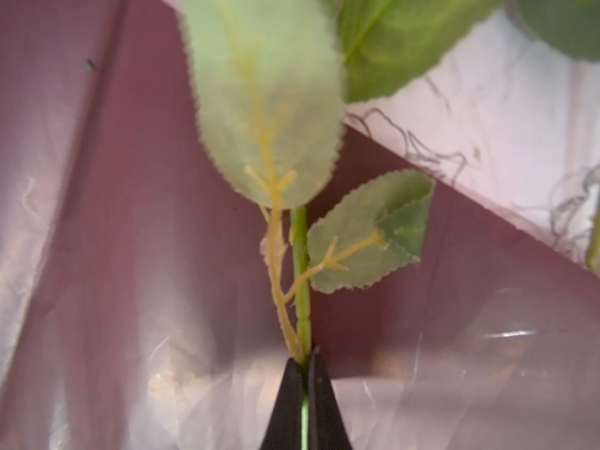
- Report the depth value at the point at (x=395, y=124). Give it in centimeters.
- The camera is 8 cm from the point at (x=395, y=124).
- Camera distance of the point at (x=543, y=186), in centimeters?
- About 8 cm from the camera.
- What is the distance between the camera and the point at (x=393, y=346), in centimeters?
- Its depth is about 9 cm.
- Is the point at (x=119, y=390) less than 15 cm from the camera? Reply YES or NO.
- YES.
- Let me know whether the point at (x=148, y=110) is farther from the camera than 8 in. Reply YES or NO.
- NO.
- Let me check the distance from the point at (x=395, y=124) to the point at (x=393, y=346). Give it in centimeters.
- My estimate is 7 cm.
